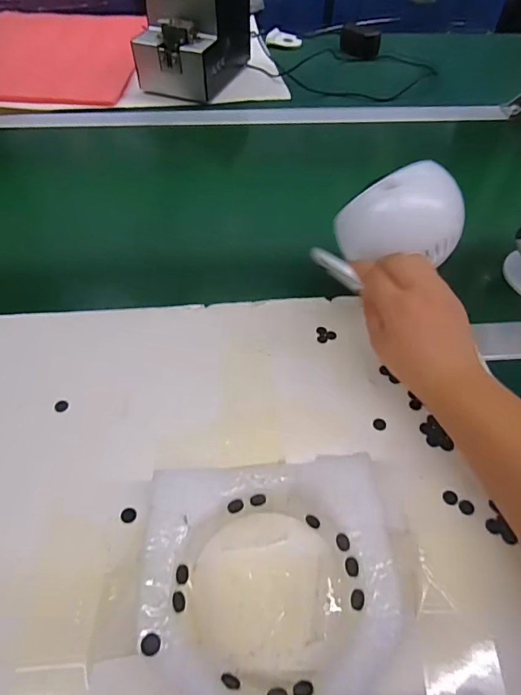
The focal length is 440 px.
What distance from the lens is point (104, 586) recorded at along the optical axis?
29.0 cm

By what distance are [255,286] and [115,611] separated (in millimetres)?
1170

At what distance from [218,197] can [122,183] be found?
0.274 meters

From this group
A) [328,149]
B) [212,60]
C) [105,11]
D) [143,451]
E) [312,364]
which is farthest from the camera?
[328,149]

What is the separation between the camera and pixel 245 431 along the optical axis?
1.169 ft

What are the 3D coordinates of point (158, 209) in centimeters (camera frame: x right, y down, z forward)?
(-30.4, -41.3, 128.2)

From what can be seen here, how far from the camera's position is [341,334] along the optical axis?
0.414m

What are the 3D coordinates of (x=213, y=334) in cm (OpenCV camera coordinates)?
(-4.3, -1.3, 40.4)

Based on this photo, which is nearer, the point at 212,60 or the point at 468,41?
the point at 212,60

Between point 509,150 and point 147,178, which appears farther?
point 147,178

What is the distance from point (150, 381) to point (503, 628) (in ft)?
0.960

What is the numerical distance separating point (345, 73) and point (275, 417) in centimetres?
70.6

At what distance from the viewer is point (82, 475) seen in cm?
33.9

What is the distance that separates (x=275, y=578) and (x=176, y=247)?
1178mm

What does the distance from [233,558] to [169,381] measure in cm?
14.5

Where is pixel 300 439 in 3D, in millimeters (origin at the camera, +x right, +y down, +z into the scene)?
(31, 70, 353)

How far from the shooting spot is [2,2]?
0.873 m

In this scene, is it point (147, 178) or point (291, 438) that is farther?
point (147, 178)

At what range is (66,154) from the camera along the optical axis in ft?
3.605

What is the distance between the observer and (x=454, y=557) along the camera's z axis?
0.313 meters

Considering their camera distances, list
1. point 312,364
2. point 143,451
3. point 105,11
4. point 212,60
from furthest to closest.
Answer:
point 105,11 > point 212,60 > point 312,364 > point 143,451

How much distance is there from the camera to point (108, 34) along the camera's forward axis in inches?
33.85

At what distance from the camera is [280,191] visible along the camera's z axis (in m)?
1.239
